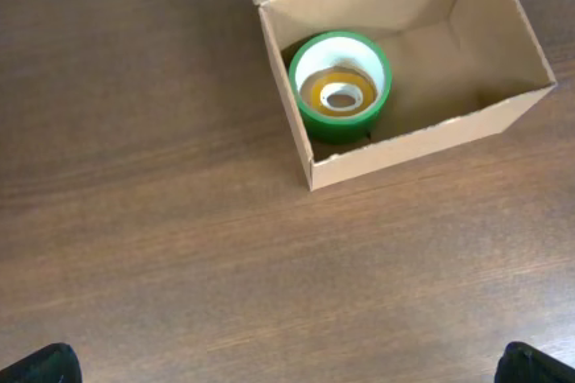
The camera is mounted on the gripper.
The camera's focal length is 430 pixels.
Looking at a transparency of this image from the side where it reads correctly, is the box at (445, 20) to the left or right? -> Right
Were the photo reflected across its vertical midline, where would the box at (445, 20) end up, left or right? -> Left
